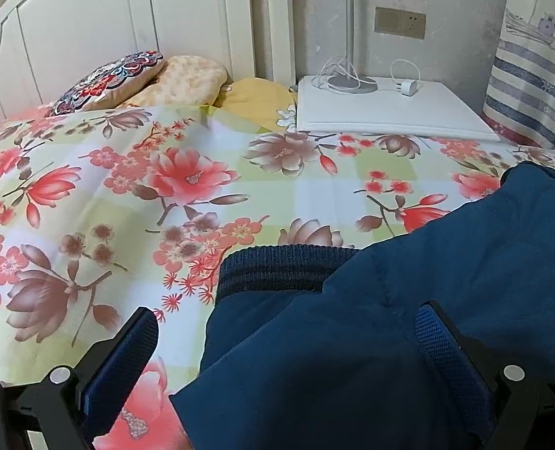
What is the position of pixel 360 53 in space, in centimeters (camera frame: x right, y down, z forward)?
(26.8, -56.2, 88.0)

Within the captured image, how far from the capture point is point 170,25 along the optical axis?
2.637ft

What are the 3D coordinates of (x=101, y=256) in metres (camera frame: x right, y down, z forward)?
(-0.125, 0.022, 0.194)

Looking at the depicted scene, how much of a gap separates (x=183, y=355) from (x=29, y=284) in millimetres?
116

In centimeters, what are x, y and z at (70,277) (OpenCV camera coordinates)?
(-13.9, 3.5, 17.3)

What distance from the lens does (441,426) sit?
7.4 cm

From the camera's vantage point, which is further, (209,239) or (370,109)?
(370,109)

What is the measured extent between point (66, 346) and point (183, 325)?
0.256ft

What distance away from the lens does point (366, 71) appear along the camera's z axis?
916mm

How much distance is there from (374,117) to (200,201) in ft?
1.886

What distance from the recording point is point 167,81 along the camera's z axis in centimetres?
72.1

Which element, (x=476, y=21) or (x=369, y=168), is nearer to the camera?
(x=369, y=168)

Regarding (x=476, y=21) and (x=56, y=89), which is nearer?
(x=476, y=21)

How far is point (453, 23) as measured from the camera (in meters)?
0.748

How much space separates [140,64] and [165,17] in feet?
0.858

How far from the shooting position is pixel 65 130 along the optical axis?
0.276 metres

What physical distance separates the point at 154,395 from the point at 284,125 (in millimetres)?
653

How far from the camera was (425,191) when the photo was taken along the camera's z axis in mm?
253

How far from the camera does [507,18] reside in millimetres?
535

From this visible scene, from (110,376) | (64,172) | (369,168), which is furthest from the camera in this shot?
(369,168)

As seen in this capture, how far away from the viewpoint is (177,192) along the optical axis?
263mm

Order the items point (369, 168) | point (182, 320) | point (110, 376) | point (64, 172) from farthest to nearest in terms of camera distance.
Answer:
point (369, 168)
point (64, 172)
point (182, 320)
point (110, 376)

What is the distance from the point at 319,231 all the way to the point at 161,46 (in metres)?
0.959
